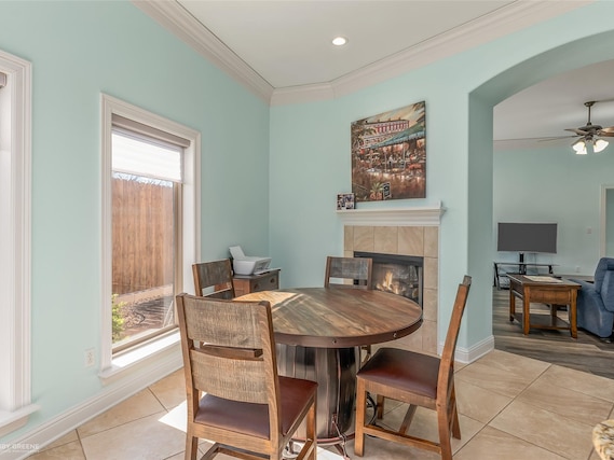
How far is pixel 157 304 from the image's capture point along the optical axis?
280 centimetres

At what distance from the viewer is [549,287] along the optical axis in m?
3.79

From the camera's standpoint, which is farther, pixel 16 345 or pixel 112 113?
pixel 112 113

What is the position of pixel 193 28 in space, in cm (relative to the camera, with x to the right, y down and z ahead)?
(-92, -165, 273)

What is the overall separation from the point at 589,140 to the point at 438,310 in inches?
159

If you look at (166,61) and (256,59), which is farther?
(256,59)

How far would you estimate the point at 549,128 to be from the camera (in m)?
5.81

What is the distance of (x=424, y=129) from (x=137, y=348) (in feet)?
10.1

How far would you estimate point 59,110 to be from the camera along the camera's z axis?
1882 millimetres

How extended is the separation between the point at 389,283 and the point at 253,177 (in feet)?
6.34

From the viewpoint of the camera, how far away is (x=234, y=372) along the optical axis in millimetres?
1231

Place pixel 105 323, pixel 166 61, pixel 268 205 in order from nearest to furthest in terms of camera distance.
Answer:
pixel 105 323, pixel 166 61, pixel 268 205

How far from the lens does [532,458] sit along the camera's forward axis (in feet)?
5.68

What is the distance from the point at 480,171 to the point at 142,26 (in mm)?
3017

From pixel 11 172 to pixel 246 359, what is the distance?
152 centimetres

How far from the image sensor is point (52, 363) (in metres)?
1.85

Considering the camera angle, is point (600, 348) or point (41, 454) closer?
point (41, 454)

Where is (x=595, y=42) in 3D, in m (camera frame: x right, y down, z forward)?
(2.07, -1.34, 2.41)

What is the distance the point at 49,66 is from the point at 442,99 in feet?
9.68

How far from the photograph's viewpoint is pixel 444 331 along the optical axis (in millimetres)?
3113

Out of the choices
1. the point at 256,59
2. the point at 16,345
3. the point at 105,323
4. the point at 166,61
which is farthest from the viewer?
the point at 256,59

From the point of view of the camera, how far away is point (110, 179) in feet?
7.16

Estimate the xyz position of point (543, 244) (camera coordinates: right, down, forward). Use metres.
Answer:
(4.67, 0.28, 6.63)
